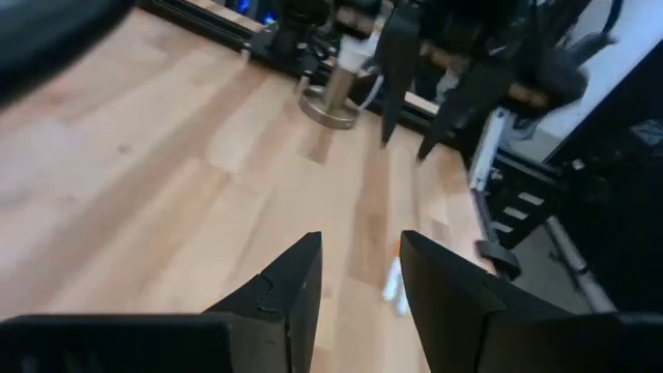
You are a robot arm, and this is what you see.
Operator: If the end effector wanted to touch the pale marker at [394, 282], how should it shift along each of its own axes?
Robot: right: 4.7 cm / down: 13.9 cm / forward: 17.7 cm
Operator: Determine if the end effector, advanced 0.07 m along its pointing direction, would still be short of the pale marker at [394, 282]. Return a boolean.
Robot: true
